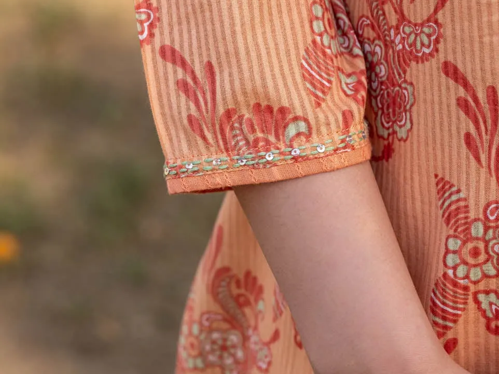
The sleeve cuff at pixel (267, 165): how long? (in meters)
0.130 m.
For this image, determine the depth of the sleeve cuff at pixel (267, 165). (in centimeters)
93.6 cm.
